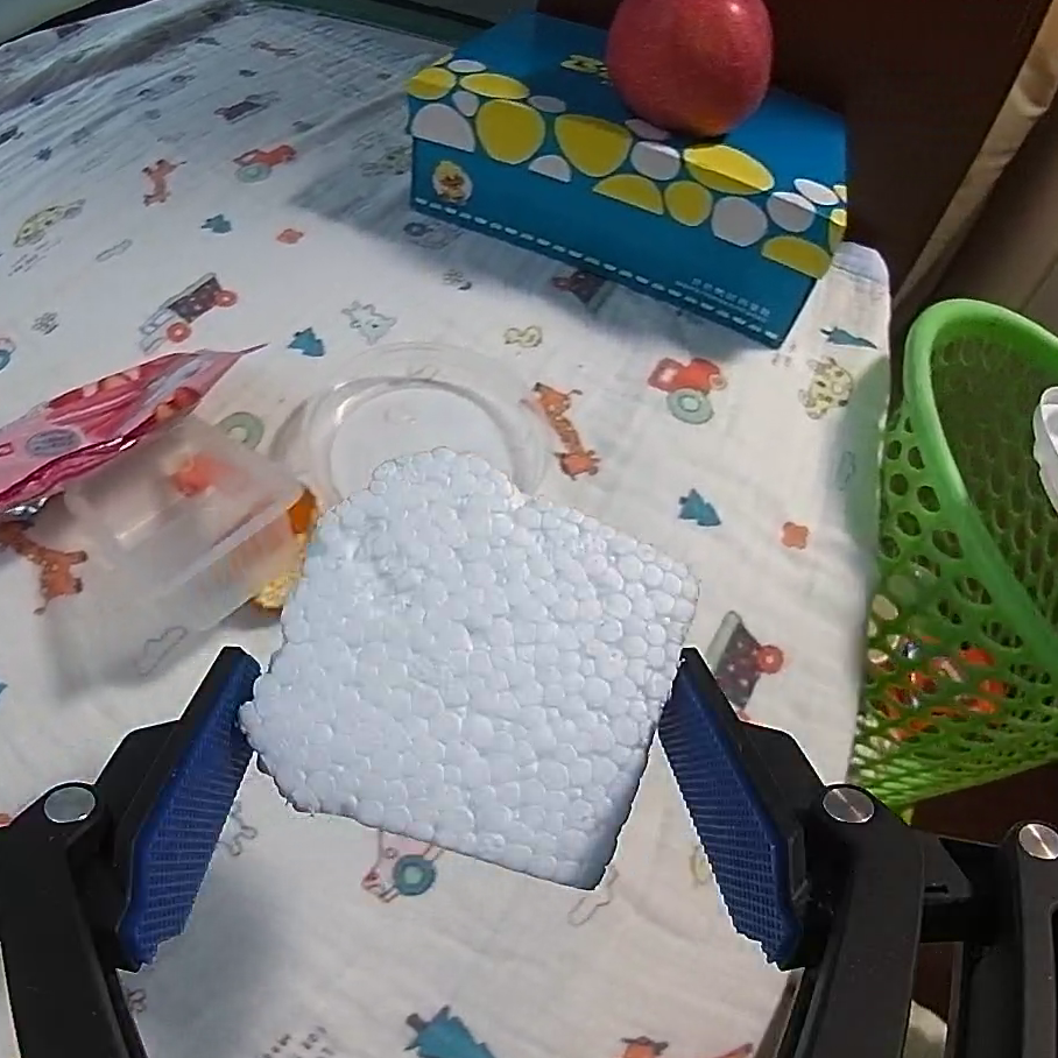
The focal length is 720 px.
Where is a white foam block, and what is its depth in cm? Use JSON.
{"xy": [471, 671], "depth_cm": 10.5}
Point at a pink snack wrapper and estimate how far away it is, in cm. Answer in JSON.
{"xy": [83, 430], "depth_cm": 23.5}
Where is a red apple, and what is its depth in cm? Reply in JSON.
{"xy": [691, 35], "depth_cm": 25.9}
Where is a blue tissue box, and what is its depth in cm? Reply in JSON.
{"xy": [529, 150], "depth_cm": 31.9}
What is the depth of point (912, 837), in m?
0.065
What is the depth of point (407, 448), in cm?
28.6
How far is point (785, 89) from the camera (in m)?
0.373
